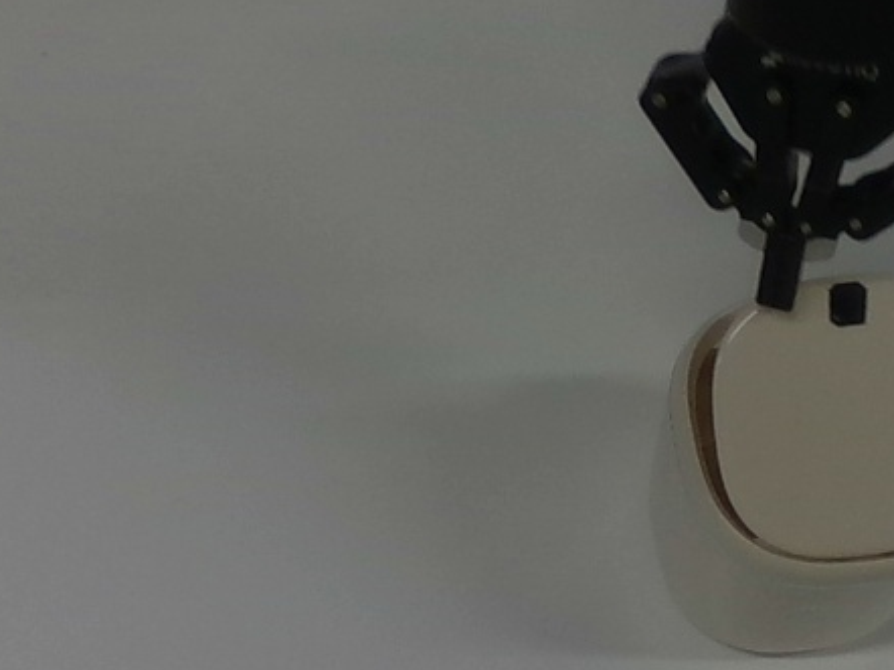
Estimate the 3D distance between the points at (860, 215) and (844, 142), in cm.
3.6
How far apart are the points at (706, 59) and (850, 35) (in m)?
0.069
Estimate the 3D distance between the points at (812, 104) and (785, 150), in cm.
2.0
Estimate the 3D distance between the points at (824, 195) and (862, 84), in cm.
5.0
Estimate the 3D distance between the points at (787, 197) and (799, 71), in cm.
6.4
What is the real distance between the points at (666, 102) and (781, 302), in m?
0.099
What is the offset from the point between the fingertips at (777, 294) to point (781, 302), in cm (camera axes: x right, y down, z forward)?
0.0, 0.4, -1.1
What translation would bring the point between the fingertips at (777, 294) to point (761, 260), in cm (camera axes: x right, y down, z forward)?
-0.9, -1.3, -1.6
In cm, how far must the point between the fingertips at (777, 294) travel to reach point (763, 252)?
2.6
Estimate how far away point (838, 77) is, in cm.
64.4
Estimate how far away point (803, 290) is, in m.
0.713
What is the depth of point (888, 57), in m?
0.613
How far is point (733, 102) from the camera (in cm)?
66.5
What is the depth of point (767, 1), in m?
0.612
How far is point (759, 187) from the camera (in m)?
0.683
